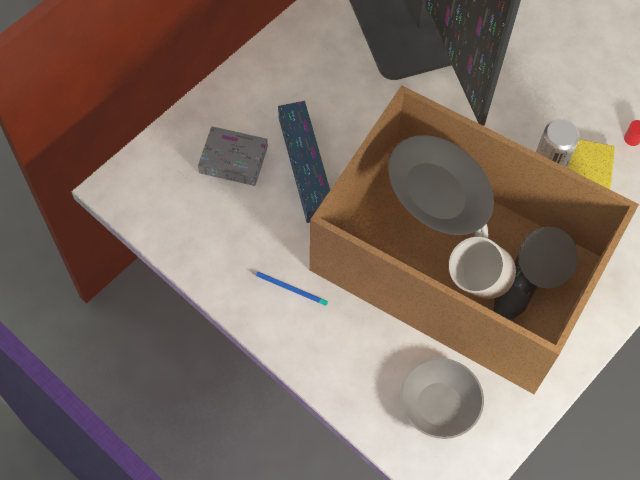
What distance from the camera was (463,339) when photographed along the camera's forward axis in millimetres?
1557

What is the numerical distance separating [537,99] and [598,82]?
0.362 feet

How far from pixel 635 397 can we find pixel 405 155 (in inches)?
38.46

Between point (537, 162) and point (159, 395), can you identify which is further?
point (159, 395)

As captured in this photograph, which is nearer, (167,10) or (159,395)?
(167,10)

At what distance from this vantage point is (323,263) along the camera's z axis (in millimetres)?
1608

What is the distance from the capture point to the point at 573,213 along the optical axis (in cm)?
161.9

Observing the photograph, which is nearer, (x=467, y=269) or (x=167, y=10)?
(x=467, y=269)

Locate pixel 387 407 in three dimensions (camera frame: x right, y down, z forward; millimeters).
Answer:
(97, 240, 1569)

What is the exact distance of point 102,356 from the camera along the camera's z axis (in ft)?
7.449

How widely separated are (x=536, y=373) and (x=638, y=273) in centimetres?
27.5

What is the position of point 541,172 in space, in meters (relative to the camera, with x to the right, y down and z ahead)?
(0.319, -0.097, 1.577)

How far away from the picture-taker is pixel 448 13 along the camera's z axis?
1645 mm

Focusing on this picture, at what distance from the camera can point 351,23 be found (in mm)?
1862

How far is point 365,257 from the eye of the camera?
1510 mm

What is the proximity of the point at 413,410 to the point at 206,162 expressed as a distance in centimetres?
50.2

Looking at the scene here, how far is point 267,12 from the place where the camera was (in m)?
2.100

